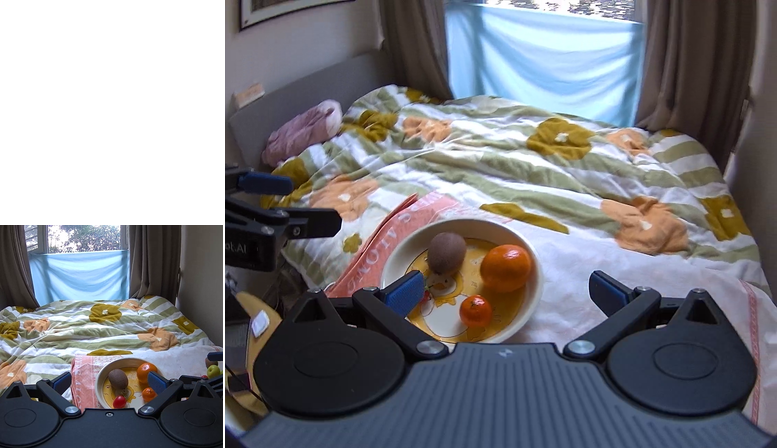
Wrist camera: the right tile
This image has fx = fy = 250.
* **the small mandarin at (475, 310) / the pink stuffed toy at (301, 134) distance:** 105 cm.
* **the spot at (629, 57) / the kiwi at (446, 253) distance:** 140 cm.
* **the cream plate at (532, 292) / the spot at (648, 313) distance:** 22 cm.
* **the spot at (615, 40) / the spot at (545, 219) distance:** 113 cm.
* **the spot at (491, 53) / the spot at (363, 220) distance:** 123 cm.
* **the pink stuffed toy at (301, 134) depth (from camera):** 78 cm.
